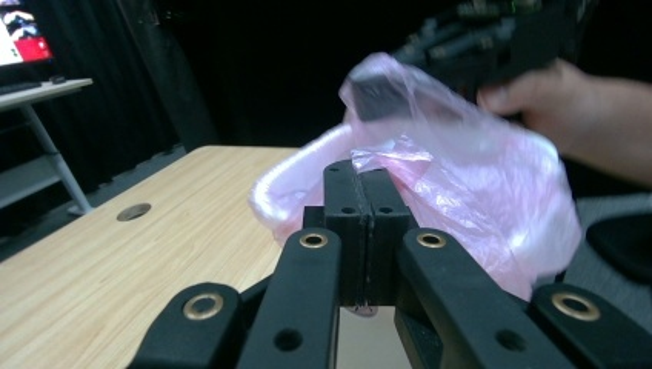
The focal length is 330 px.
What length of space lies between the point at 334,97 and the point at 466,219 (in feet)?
3.678

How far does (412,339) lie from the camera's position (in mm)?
71

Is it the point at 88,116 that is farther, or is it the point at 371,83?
the point at 88,116

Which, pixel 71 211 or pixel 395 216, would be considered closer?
pixel 395 216

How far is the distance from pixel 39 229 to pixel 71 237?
1916mm

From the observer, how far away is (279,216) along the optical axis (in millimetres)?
134

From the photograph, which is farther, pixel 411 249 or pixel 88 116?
pixel 88 116

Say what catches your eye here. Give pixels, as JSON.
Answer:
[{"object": "pink film", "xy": [462, 192]}]

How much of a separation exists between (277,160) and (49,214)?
2140 mm

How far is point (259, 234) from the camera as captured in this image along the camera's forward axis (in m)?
0.407

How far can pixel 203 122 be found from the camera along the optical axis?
5.179 feet

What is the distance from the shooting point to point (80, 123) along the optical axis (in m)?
2.123

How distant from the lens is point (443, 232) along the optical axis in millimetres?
76

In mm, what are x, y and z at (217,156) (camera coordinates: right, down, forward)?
(-215, -57, 661)

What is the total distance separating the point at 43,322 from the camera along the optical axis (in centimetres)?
32.7

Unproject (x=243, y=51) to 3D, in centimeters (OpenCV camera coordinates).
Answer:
(-32.6, -52.8, 131.6)

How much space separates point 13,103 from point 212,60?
0.798 metres

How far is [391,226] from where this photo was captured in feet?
0.269
